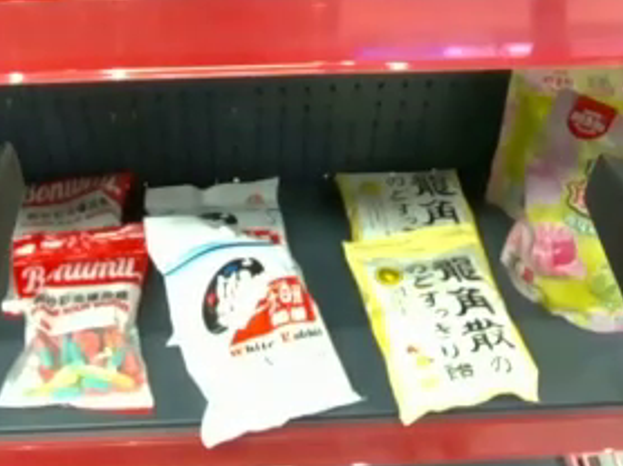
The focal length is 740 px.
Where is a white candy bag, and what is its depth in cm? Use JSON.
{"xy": [252, 339], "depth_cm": 58.9}
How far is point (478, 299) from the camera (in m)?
0.638
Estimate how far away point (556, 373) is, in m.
0.618
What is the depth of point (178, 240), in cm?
61.8
